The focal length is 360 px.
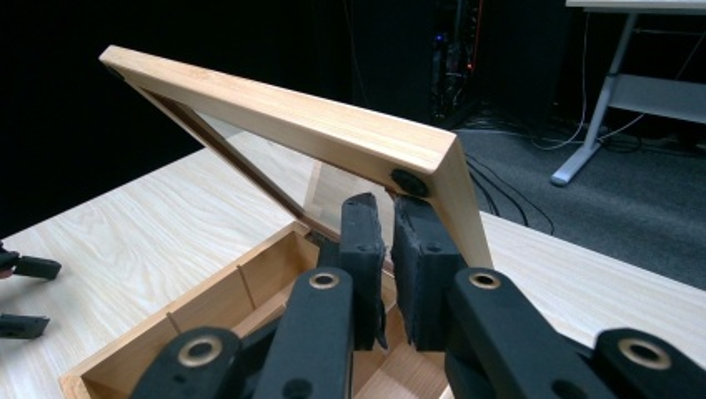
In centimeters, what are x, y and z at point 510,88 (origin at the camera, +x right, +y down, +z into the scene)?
(91.7, -64.1, 209.3)

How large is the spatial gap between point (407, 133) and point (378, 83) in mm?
1792

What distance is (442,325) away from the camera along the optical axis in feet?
0.251

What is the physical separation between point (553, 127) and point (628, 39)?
70.5cm

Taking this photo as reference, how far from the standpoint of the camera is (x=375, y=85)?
1.800 meters

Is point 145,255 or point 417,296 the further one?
point 145,255

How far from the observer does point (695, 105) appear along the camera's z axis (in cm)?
153.3

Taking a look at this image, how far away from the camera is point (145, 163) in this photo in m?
1.154

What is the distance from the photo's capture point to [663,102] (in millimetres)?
1593

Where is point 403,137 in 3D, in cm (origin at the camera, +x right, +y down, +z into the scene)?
(1.3, -1.5, 8.9)

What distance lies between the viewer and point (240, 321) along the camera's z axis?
1.201 ft

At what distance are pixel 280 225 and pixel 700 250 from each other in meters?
1.556

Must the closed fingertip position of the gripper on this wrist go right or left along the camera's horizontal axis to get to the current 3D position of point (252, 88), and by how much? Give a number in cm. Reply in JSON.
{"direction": "left", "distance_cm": 4.6}

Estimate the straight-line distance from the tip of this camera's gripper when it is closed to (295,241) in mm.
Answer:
277

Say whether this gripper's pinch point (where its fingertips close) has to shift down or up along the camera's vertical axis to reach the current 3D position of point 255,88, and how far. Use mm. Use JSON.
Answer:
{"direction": "up", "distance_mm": 47}

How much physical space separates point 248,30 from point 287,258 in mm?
1179

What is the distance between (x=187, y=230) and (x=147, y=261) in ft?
0.223

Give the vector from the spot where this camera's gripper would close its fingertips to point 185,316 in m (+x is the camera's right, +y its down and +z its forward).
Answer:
(-0.153, 0.096, 0.200)

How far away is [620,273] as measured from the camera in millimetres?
398

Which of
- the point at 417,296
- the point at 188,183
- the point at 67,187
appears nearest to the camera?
the point at 417,296

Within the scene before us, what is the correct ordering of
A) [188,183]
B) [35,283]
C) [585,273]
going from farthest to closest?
[188,183], [35,283], [585,273]

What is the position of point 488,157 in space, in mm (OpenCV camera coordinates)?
(725, -224, 1923)

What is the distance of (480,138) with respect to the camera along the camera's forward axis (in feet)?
6.867

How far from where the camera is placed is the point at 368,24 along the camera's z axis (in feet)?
5.342

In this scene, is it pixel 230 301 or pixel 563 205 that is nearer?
pixel 230 301

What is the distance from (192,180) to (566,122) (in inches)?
88.12

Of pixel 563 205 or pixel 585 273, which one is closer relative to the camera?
pixel 585 273
